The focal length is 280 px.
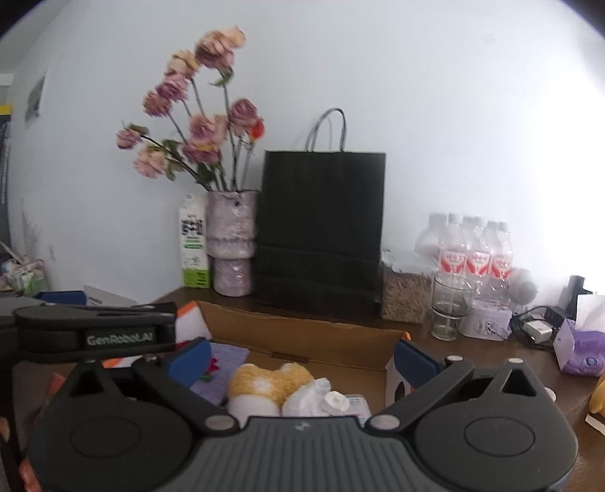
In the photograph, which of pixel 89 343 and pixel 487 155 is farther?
pixel 487 155

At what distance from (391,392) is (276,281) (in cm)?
35.5

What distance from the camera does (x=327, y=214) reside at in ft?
1.766

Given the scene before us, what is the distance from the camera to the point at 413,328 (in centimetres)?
52.6

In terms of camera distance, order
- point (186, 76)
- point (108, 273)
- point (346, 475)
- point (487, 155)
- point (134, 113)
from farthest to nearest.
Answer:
point (108, 273), point (134, 113), point (487, 155), point (186, 76), point (346, 475)

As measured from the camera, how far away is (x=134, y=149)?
75.8 cm

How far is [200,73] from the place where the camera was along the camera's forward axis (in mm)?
614

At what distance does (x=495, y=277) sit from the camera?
51.5 cm

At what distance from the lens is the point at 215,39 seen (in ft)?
1.010

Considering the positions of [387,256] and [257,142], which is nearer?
[387,256]

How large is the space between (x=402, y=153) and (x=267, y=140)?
0.320 meters

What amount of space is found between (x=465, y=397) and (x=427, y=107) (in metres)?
0.634

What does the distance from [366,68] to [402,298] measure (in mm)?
526

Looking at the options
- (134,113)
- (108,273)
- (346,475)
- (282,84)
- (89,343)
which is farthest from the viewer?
(108,273)

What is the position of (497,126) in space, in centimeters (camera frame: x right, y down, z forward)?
(44.5, -33.5, 46.2)

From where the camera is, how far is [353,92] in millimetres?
540

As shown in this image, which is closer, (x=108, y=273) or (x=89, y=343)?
(x=89, y=343)

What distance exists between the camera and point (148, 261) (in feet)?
2.819

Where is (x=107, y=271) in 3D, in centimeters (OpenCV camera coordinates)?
(-80.2, -0.7, 95.4)

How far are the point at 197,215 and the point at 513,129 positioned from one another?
0.794 metres

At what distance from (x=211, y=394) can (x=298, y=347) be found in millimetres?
164

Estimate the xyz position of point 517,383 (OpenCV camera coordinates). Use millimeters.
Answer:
(70, 36, 67)

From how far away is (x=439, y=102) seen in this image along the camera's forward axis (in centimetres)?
49.0
